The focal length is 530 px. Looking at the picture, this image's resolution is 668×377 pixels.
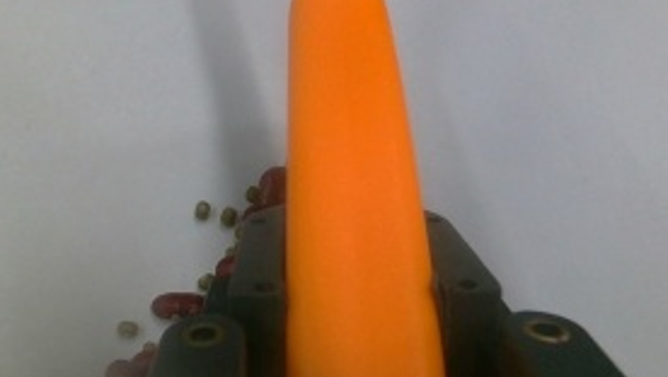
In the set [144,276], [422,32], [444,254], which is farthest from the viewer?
[422,32]

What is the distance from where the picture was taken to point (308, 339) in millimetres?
76

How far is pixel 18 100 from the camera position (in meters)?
0.174

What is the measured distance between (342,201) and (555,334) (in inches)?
1.45

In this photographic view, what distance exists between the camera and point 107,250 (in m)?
0.147

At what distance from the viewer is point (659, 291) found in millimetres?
166

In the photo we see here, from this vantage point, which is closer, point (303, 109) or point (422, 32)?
point (303, 109)

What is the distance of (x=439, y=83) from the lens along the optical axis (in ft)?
0.673

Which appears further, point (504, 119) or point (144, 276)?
point (504, 119)

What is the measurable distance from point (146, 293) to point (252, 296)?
78 mm

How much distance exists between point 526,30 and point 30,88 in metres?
0.196

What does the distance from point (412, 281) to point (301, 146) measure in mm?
34

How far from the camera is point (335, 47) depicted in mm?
112

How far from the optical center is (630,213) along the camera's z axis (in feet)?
0.597

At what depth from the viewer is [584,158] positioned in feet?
0.634

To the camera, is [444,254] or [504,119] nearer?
[444,254]

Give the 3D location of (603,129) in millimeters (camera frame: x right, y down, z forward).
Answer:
(99, -22, 203)

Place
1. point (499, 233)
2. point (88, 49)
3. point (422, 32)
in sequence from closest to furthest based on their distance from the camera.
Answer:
point (499, 233) → point (88, 49) → point (422, 32)

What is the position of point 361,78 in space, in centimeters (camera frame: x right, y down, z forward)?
(0.5, -2.1, 10.4)

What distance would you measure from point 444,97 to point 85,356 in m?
0.148

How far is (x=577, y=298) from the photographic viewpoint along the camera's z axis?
16.1 cm

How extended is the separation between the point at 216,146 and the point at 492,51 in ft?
0.391

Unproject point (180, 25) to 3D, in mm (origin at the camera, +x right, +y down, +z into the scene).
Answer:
(-60, -64, 205)
